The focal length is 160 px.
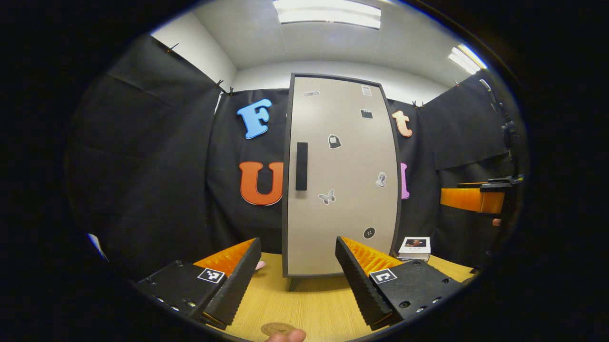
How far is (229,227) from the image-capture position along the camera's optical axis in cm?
87.8

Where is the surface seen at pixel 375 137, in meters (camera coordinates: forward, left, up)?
(0.473, -0.256, 0.136)

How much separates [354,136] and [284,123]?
0.661m

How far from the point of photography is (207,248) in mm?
779

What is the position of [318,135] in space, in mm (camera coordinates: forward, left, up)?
(464, -50, 134)

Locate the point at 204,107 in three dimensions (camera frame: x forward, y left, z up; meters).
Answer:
(0.830, 0.696, 0.531)

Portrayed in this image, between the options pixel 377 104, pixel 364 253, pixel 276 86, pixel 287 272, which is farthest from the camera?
pixel 276 86

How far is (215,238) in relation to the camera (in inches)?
33.61

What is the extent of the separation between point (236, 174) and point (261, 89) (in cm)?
85.0

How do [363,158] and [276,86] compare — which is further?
[276,86]

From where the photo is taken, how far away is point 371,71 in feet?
4.855

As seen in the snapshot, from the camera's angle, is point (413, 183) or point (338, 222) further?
point (413, 183)

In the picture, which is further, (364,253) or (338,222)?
(338,222)

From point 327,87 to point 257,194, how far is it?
0.751m

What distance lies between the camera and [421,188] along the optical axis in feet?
2.925

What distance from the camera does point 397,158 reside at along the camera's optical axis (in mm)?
465

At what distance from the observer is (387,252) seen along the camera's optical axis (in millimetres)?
407

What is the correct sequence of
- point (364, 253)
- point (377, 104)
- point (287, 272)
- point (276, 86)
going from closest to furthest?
point (364, 253) → point (287, 272) → point (377, 104) → point (276, 86)

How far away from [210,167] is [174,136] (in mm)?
357

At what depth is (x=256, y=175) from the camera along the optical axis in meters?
0.912

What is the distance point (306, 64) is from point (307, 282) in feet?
8.156

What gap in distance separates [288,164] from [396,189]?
375mm

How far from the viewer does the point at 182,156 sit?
0.704m
